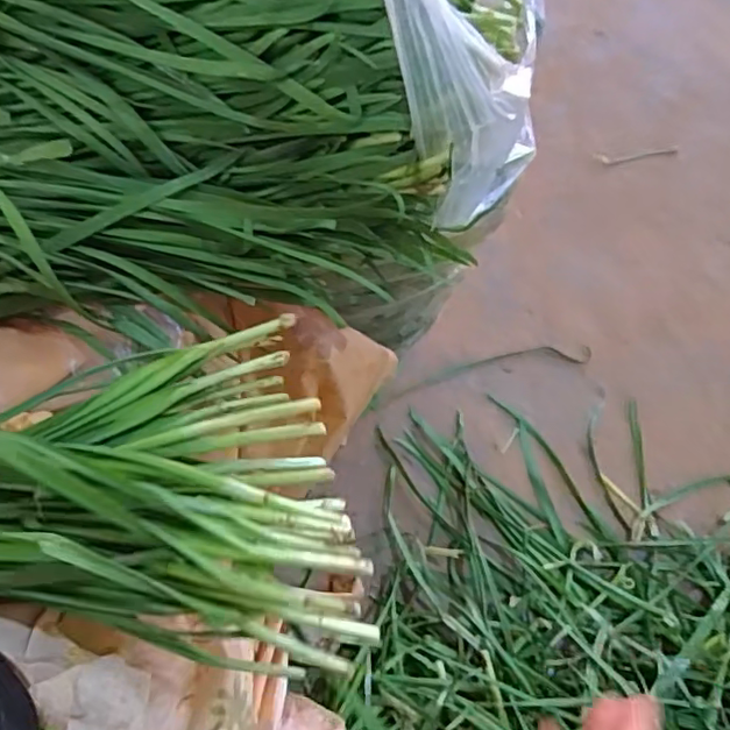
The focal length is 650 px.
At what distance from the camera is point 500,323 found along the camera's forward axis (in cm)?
92.0

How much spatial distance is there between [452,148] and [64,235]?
262 mm

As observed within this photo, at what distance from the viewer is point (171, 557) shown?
302mm

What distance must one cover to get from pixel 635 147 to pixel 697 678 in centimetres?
76.0

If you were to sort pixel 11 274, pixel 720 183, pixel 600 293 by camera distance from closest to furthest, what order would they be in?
pixel 11 274 → pixel 600 293 → pixel 720 183

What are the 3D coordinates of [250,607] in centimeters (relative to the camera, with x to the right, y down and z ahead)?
(-5.9, 12.3, 31.9)

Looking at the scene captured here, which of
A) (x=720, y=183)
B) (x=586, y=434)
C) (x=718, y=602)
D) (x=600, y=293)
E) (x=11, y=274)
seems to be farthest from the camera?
(x=720, y=183)

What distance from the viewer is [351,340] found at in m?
0.580

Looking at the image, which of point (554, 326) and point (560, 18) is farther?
point (560, 18)

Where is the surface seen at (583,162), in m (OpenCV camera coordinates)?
(0.324, -0.309, 1.066)

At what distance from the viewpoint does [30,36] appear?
1.440ft

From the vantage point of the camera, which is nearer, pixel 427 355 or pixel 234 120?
pixel 234 120

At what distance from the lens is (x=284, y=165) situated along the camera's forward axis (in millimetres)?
459

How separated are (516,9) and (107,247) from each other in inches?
13.46

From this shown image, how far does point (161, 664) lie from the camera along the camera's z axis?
14.98 inches

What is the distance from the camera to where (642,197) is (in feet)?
3.464

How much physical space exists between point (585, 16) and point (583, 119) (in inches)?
9.74

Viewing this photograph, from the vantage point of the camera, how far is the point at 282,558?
315 millimetres

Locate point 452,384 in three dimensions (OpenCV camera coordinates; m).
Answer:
(0.107, 0.028, 0.887)

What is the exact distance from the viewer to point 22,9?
1.407 feet

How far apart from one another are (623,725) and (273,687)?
0.924ft

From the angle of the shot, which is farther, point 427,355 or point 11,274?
point 427,355

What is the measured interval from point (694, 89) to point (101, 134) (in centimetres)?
103.2
